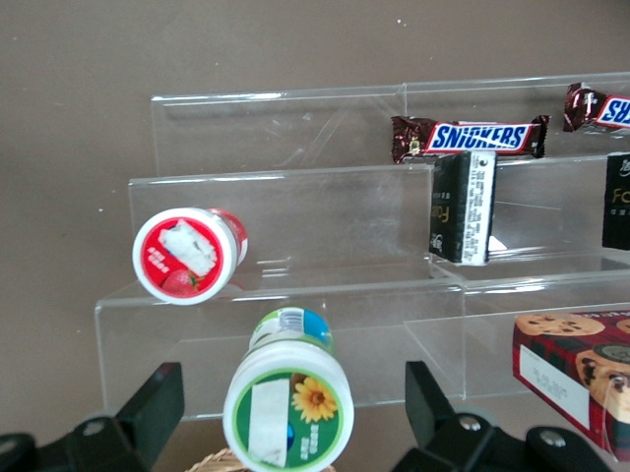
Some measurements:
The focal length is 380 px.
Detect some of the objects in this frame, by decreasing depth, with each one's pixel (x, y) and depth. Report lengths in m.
- Snickers chocolate bar: [415, 139]; 0.345 m
- clear acrylic display stand: [337, 230]; 0.343 m
- Snickers chocolate bar: [586, 108]; 0.343 m
- red cookie box: [578, 362]; 0.184 m

